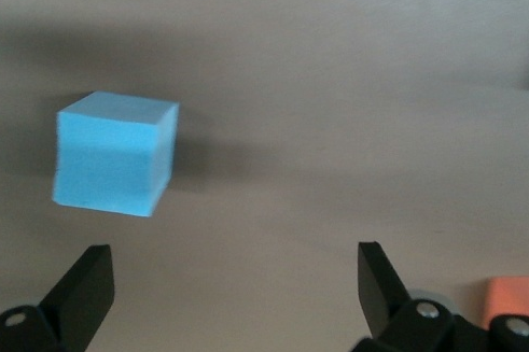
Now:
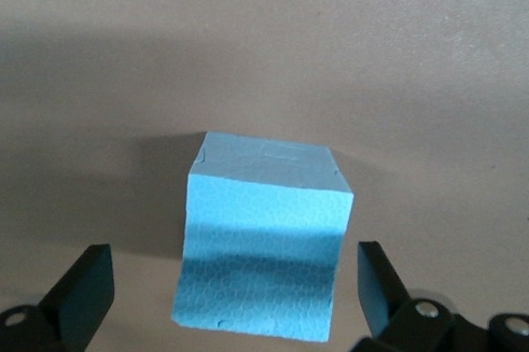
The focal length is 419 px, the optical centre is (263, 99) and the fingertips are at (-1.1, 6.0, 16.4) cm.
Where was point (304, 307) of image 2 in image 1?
[135, 194]
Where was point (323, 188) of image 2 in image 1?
[141, 122]
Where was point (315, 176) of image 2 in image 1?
[144, 115]
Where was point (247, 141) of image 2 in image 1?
[120, 97]
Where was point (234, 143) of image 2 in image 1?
[109, 98]
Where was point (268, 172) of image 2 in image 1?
[115, 113]
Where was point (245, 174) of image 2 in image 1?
[97, 113]
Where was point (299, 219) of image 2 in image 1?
[124, 138]
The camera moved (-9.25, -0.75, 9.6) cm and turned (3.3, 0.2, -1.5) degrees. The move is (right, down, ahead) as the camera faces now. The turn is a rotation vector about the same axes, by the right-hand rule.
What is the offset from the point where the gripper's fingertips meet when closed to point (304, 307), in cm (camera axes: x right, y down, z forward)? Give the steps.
Match in image 1: (135, 194)
Lens distortion: small
Corrected for the turn = (135, 194) rotated by (-3.3, -0.2, 1.5) degrees = (129, 216)
Parallax in x = 129 − 304 = -175 px
Pixels from centre = 129 − 263 = -134 px
Depth = (focal length × move right − pixels from centre × move ahead) ÷ parallax = (419 × (-9.25) − (-134) × 9.6) ÷ (-175) = (-3875.75 − (-1286.4)) ÷ (-175) = -2589.35 ÷ (-175) = 14.8 cm
Right of the camera = (x − centre x) × depth ÷ focal length = (304 − 263) × 14.8 ÷ 419 = 1.4 cm
Down from the camera = (y − centre y) × depth ÷ focal length = (307 − 99) × 14.8 ÷ 419 = 7.3 cm
From the fingertips = (right, down, depth) − fingertips = (1.4, 7.3, 14.8) − (-1.1, 6.0, 16.4) = (2.5, 1.3, -1.6) cm
Between the fingers? maybe
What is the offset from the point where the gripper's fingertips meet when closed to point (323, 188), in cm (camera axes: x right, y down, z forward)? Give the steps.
Match in image 1: (141, 122)
Lens distortion: small
Corrected for the turn = (141, 122) rotated by (-3.3, -0.2, 1.5) degrees = (138, 143)
Parallax in x = 138 − 323 = -185 px
Pixels from centre = 138 − 263 = -125 px
Depth = (focal length × move right − pixels from centre × move ahead) ÷ parallax = (419 × (-9.25) − (-125) × 9.6) ÷ (-185) = (-3875.75 − (-1200)) ÷ (-185) = -2675.75 ÷ (-185) = 14.5 cm
Right of the camera = (x − centre x) × depth ÷ focal length = (323 − 263) × 14.5 ÷ 419 = 2.1 cm
Down from the camera = (y − centre y) × depth ÷ focal length = (188 − 99) × 14.5 ÷ 419 = 3.1 cm
From the fingertips = (right, down, depth) − fingertips = (2.1, 3.1, 14.5) − (-1.1, 6.0, 16.4) = (3.2, -2.9, -1.9) cm
Between the fingers? no
